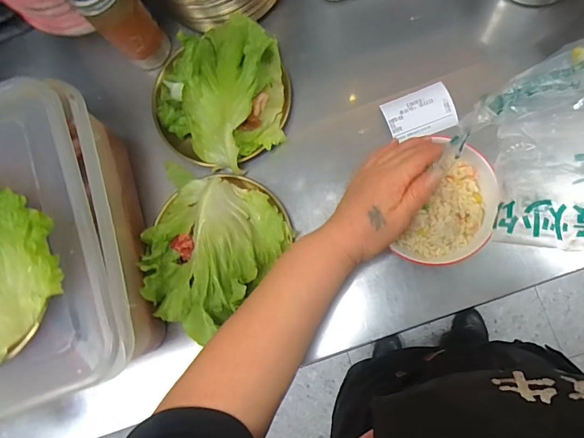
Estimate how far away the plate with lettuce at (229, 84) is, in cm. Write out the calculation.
Edges: (234, 13), (234, 173)
Actual size: about 17.9 cm
Size in pixels = 173 - 13 = 160 px
Focal length: about 400 px
Depth = focal length * actual size / size in pixels = 400 * 17.9 / 160 = 44.7 cm
